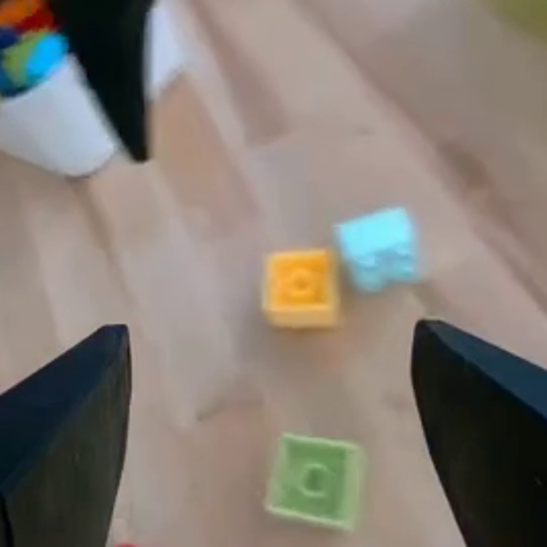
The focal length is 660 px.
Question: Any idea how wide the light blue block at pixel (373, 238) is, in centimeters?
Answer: 3 centimeters

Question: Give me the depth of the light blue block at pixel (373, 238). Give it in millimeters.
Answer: 304 millimeters

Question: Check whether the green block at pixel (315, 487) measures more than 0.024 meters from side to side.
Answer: Yes

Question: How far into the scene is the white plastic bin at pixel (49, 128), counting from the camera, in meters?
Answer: 0.38 meters

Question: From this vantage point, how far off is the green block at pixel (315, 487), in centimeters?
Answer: 27 centimeters

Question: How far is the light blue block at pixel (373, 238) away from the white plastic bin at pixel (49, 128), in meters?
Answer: 0.20 meters

